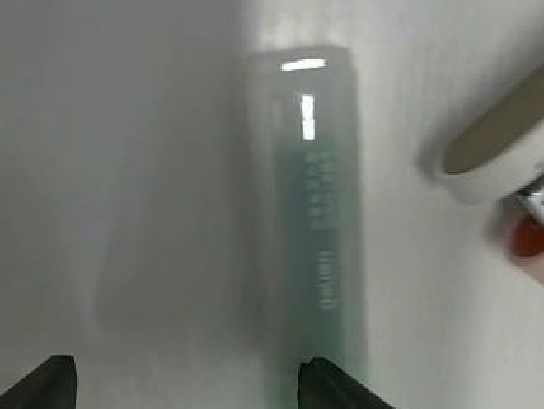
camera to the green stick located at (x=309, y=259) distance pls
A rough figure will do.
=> About 6 inches from the camera.
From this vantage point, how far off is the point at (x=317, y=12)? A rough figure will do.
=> Its depth is about 6 inches.
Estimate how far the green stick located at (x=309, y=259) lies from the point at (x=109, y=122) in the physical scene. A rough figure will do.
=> That's roughly 2 inches.
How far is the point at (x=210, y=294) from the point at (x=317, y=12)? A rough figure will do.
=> approx 3 inches
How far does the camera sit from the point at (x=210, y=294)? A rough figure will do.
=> The point at (x=210, y=294) sits about 6 inches away.
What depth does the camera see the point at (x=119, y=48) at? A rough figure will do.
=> About 6 inches from the camera.
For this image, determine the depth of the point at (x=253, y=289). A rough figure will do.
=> It's 6 inches away.
